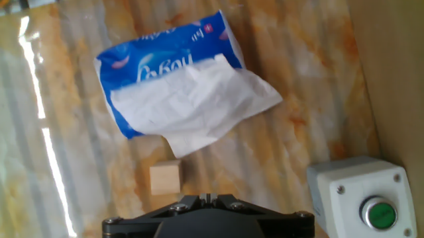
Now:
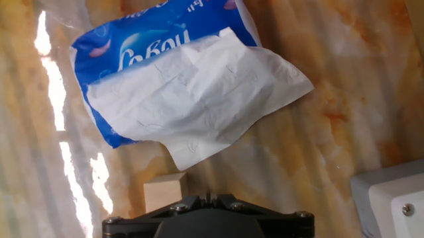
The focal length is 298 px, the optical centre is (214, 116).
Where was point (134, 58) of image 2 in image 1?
[150, 73]
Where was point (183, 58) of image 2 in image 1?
[187, 75]
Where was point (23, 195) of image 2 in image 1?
[46, 174]
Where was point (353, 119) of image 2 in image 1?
[311, 124]
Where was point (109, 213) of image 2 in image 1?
[118, 189]
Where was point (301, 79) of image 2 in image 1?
[273, 94]
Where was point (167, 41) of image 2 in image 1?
[175, 62]
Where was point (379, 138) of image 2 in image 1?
[329, 139]
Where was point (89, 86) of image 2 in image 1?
[111, 91]
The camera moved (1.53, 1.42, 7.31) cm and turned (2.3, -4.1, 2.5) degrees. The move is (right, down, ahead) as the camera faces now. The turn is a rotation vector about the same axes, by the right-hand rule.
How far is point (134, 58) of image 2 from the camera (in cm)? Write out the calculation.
Same point in image 1: (150, 73)
Lens distortion: small
Corrected for the turn = (150, 73) rotated by (-2.3, 4.1, -2.5) degrees = (171, 88)
Parallax in x = 171 - 134 = 37 px
Pixels from centre = 171 - 214 = -43 px
Depth = (focal length · move right - pixels from centre · move ahead) / parallax = (298 · 1.53 - (-43) · 7.31) / 37 = (455.94 - (-314.33)) / 37 = 770.27 / 37 = 20.8 cm
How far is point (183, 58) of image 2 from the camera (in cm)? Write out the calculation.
Same point in image 1: (187, 75)
Lens distortion: small
Corrected for the turn = (187, 75) rotated by (-2.3, 4.1, -2.5) degrees = (207, 88)
Parallax in y = 88 - 58 = 30 px
Pixels from centre = 88 - 116 = -28 px
Depth = (focal length · move down - pixels from centre · move ahead) / parallax = (298 · 1.42 - (-28) · 7.31) / 30 = (423.16 - (-204.68)) / 30 = 627.84 / 30 = 20.9 cm
